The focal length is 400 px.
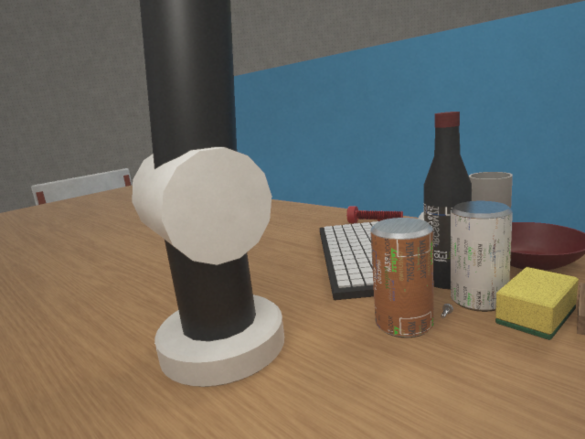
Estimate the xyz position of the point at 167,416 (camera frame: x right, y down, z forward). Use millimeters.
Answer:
(-114, 179, 365)

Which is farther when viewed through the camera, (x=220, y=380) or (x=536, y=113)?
(x=536, y=113)

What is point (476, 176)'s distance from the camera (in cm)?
72.7

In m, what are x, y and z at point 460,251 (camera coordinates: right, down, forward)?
(0.198, 0.037, 0.473)

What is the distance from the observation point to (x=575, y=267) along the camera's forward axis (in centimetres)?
56.5

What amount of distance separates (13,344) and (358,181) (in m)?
1.096

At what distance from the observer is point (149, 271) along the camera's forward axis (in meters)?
0.726

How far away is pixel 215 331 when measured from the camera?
41.2cm

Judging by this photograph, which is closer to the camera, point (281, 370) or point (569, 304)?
point (281, 370)

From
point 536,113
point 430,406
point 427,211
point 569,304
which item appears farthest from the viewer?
point 536,113

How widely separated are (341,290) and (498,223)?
8.27 inches

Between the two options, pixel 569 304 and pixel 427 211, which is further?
pixel 427 211

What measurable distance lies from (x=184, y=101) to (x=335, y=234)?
1.539 ft

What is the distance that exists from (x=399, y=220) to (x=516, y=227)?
316 millimetres

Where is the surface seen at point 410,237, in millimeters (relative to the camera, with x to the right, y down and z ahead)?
(121, 18, 408)

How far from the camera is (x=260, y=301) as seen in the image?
0.489m

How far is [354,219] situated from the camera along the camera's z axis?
86.0 centimetres

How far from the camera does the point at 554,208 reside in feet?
3.261

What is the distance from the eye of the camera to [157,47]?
1.147ft

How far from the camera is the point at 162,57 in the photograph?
350 millimetres

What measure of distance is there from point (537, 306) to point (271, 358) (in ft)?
0.922

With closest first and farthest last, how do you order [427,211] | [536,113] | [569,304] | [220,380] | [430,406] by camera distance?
[430,406], [220,380], [569,304], [427,211], [536,113]

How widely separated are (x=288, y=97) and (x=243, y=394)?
1304mm
